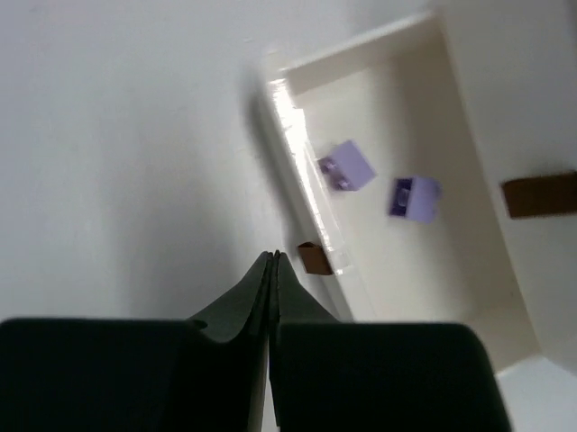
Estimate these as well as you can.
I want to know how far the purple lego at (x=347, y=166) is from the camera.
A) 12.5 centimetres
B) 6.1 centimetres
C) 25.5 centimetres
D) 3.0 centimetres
C
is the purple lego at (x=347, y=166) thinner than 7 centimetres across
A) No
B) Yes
B
